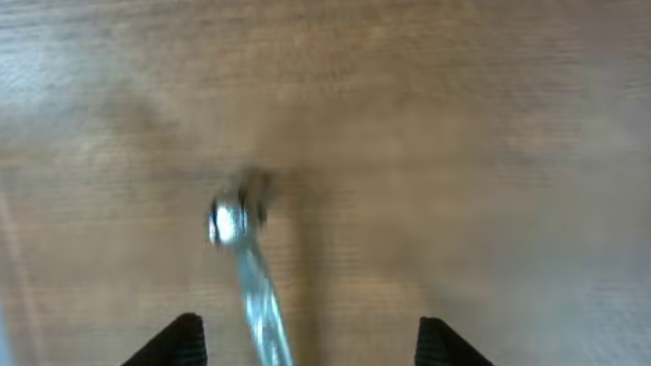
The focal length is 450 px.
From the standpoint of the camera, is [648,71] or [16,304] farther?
[16,304]

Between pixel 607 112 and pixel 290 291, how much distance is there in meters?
0.12

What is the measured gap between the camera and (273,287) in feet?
0.53

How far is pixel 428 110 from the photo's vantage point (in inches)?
5.78

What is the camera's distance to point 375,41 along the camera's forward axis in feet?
0.47

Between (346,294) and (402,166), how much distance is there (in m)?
0.05

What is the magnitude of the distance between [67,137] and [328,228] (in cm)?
9.6

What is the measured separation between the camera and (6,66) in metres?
0.15

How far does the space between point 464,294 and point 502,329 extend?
0.02m

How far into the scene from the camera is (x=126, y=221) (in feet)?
0.52

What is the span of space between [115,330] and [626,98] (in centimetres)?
19.4

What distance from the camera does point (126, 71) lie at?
147mm

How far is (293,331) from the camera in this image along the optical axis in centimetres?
16.5

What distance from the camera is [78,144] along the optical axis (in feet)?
0.50

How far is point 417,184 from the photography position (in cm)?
15.2

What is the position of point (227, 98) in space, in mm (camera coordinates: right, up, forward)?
(-32, 28, 148)

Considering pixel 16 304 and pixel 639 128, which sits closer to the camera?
pixel 639 128

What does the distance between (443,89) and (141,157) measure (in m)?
0.10

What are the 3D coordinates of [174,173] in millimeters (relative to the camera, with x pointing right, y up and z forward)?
(-52, 3, 154)

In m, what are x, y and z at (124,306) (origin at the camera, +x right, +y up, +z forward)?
(-0.074, -0.046, 0.165)
